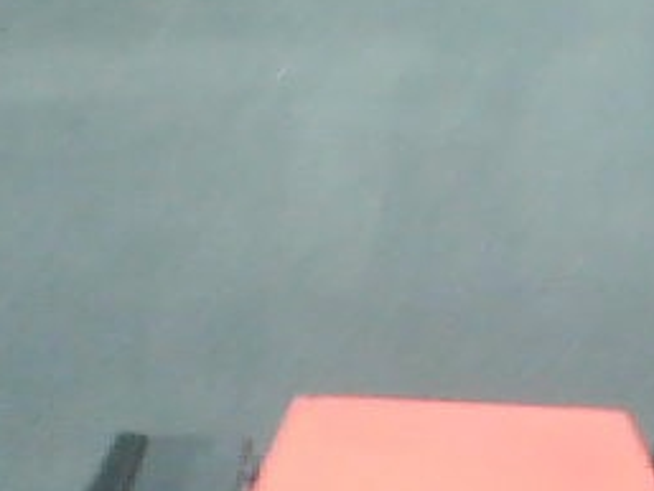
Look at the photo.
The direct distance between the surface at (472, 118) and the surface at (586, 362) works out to 7.7 in.
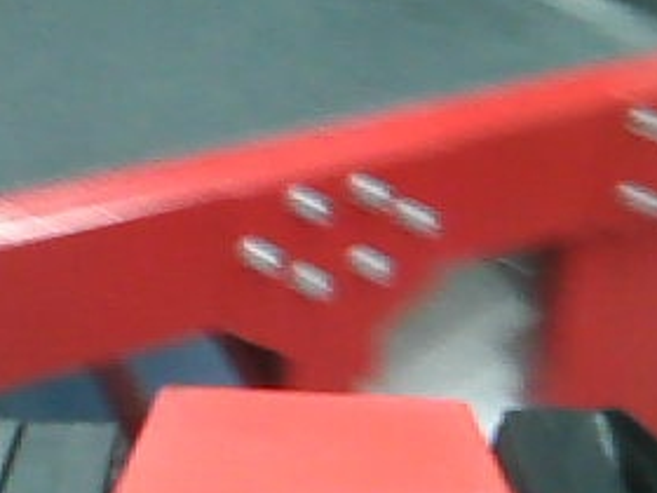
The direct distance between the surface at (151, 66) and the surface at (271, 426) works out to 27.5 in.
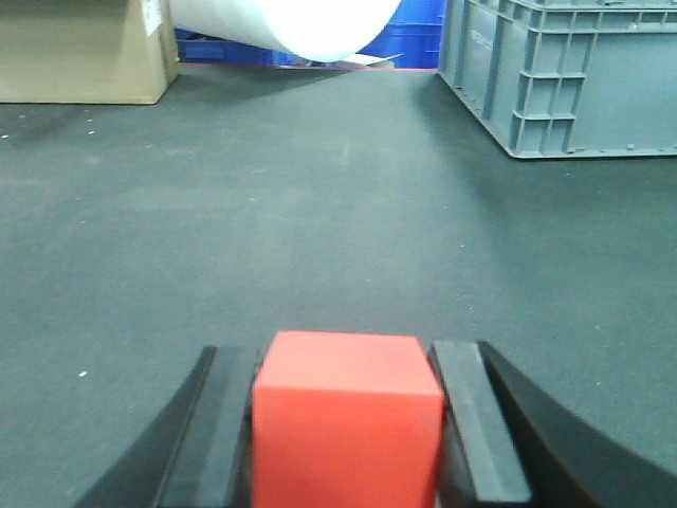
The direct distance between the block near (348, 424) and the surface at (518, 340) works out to 16.6 in.
